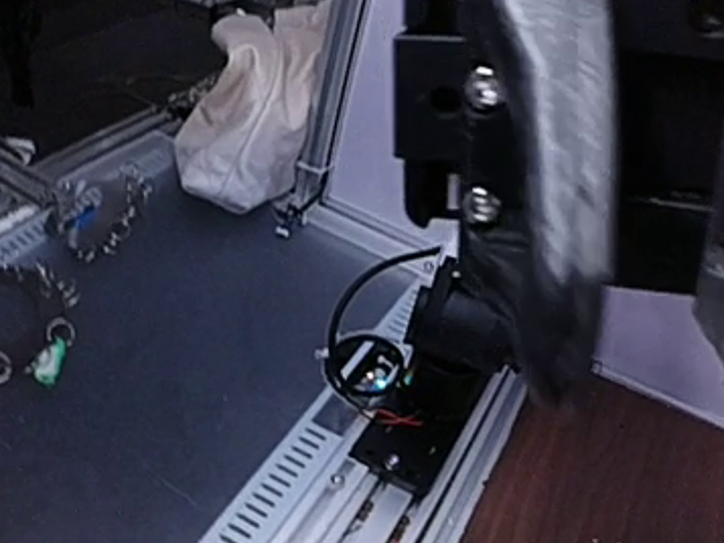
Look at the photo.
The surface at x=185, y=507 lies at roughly 46.7 cm from the camera.
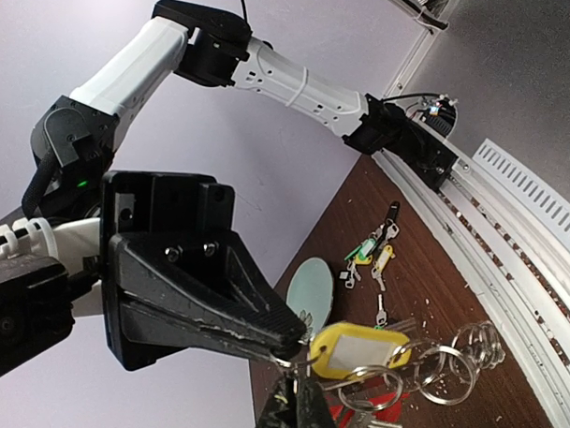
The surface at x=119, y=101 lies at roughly 24.0 cm from the camera.
